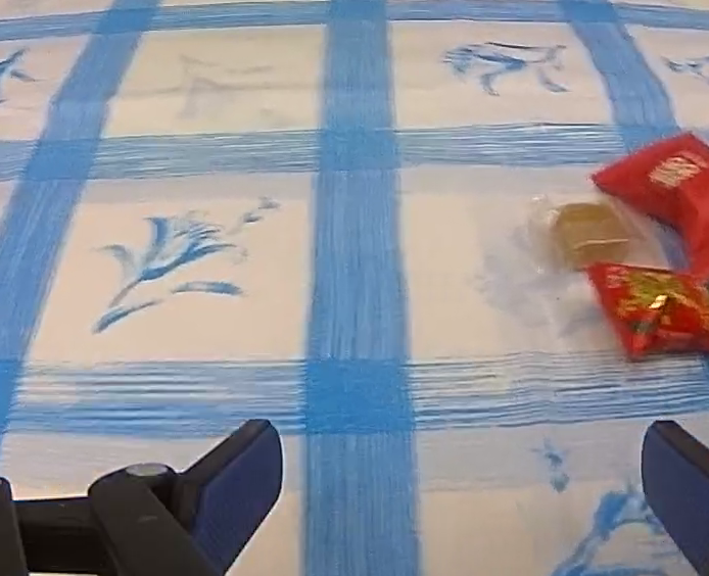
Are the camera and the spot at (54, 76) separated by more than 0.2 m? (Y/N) Y
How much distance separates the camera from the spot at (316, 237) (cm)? 24.4
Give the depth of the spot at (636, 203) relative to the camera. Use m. 0.241
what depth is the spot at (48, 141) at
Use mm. 283
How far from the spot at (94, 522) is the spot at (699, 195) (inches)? 7.9
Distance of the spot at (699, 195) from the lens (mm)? 220
